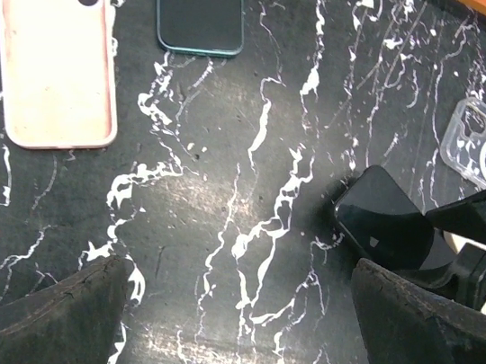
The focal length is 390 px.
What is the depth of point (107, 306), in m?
0.13
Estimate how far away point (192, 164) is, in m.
0.32
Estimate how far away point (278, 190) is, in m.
0.34
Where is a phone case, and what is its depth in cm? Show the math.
Location: (56, 38)
Endpoints: (1, 75), (113, 71)
Apparent size = sqrt((113 - 1)^2 + (75 - 71)^2) = 112 px
Physical size ≈ 7.8 cm
Distance from the camera = focal length * physical size / apparent size = 390 * 7.8 / 112 = 27.2 cm
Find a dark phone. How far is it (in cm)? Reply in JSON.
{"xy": [382, 222], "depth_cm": 33.4}
